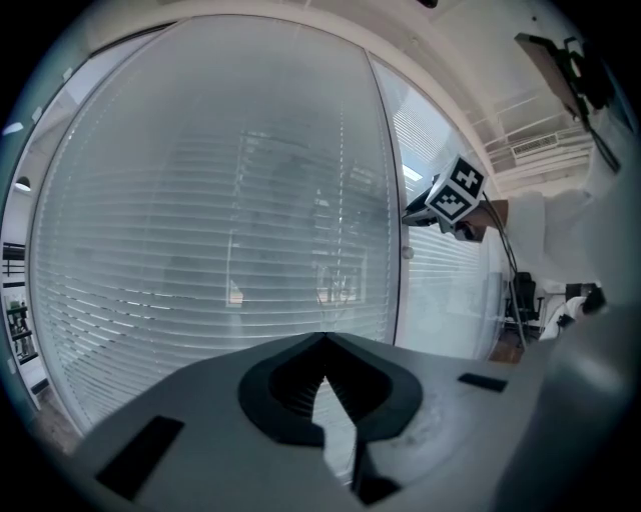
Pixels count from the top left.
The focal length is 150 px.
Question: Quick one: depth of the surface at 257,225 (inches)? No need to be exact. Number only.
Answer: 10

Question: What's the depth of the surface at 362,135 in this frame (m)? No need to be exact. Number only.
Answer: 0.36

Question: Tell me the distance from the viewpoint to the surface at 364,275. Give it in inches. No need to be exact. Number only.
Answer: 13

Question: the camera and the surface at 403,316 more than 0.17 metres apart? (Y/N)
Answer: Y

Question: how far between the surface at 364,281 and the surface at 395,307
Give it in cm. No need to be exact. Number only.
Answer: 13

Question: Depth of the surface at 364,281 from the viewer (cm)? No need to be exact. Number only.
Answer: 34

